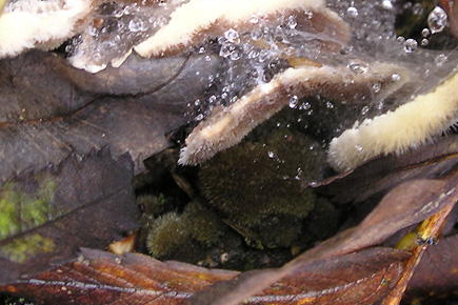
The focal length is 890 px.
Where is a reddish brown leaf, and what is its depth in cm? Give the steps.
Position in the image: (176, 283)
Edge pixels: (8, 289), (394, 283)
Size in pixels = sqrt((394 - 8)**2 + (289 - 283)**2) = 386 px
Physical size ~ 5.1 cm
Depth = focal length * physical size / size in pixels = 890 * 5.1 / 386 = 11.8 cm
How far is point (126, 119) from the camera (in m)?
0.12
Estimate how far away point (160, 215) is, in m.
0.13
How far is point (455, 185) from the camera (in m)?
0.12
